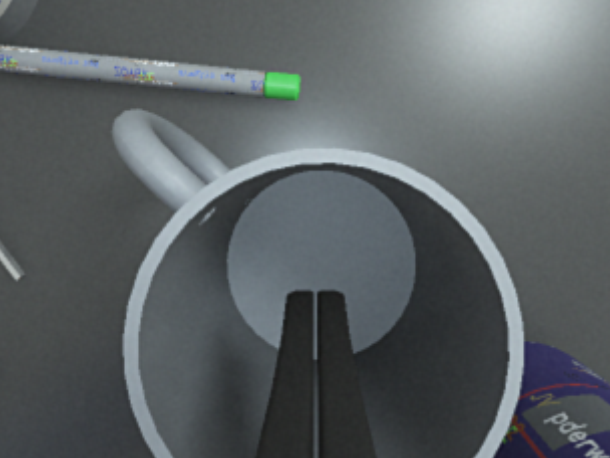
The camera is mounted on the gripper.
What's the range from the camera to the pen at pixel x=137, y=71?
203mm

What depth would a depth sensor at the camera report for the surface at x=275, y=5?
209mm

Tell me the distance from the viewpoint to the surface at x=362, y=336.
217mm

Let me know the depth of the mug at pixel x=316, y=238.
214mm

